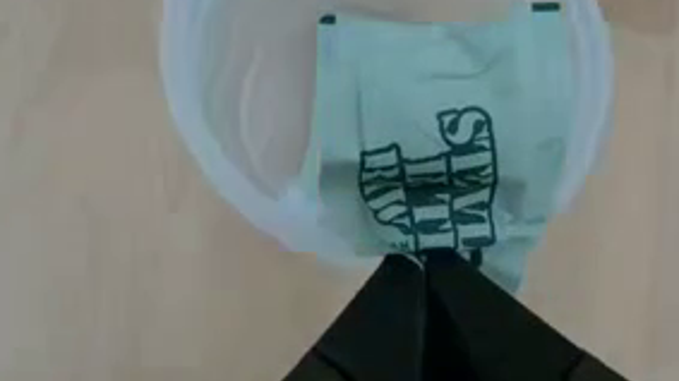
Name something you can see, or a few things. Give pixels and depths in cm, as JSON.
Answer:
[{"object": "whitish cup", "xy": [269, 41], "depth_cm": 22.1}]

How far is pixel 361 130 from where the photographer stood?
0.102 meters

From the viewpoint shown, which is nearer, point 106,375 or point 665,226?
point 106,375

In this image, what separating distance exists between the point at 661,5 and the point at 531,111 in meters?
0.180

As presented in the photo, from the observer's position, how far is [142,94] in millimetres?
220

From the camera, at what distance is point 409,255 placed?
0.104 metres

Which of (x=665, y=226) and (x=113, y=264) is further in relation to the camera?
(x=665, y=226)

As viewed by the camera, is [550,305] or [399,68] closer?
[399,68]

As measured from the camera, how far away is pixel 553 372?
0.230 ft

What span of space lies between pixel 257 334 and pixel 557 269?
0.089 meters

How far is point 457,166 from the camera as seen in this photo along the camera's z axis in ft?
0.337

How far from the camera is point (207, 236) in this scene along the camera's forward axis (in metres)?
0.214

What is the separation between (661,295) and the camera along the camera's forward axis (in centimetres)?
23.2

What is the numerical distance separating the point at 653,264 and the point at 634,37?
0.245 feet

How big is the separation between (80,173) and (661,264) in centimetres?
17.1

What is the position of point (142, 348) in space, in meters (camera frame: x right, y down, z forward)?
(-0.052, 0.041, 0.204)

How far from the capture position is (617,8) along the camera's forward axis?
25.4 centimetres

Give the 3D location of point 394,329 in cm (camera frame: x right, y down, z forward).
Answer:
(0.6, 1.4, 8.0)
